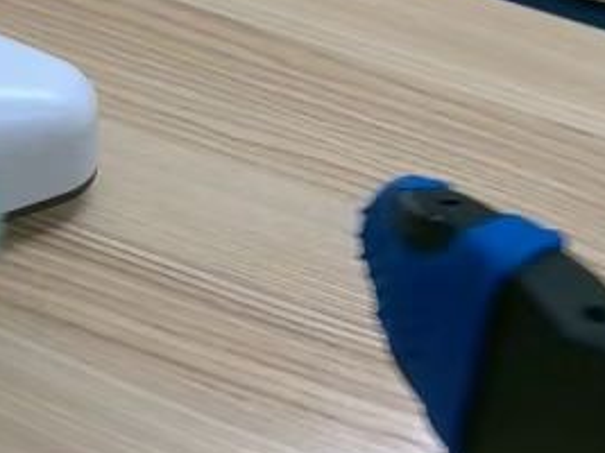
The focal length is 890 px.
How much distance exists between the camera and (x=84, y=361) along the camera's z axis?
25.4cm

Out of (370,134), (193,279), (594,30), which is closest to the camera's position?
(193,279)

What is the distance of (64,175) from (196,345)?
0.220ft

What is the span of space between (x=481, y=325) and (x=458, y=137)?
240mm

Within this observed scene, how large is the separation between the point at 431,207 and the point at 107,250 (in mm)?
179

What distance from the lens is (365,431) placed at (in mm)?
255

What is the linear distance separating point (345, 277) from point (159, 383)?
71mm

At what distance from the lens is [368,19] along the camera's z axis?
0.381m

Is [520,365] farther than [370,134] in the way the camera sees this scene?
No

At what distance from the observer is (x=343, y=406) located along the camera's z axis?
26.0cm

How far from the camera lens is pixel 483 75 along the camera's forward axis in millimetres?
368

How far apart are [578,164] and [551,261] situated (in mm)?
250

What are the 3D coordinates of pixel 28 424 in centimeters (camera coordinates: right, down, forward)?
(-7.4, 5.4, 23.8)

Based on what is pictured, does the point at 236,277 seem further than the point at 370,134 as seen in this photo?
No

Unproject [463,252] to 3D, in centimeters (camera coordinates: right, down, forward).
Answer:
(2.0, 0.3, 11.1)

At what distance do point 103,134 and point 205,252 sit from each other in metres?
0.063

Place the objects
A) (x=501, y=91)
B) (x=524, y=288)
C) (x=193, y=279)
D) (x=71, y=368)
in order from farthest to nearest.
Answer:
(x=501, y=91) → (x=193, y=279) → (x=71, y=368) → (x=524, y=288)

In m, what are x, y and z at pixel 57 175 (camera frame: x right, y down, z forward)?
(-0.076, -0.016, 0.270)

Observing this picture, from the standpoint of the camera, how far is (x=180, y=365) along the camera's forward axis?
258 millimetres

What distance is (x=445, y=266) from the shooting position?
11.5 centimetres

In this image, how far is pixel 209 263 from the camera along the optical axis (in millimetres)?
284

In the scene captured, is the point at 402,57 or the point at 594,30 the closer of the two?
the point at 402,57

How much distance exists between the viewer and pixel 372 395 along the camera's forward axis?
264mm
